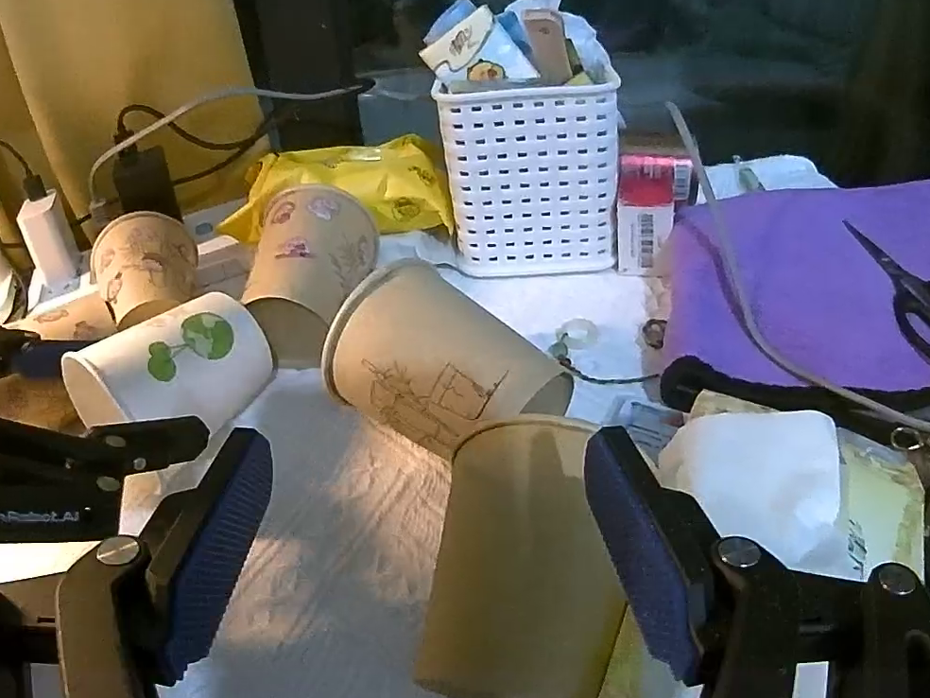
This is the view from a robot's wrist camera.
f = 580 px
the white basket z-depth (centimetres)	30.1
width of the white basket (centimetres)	9.2
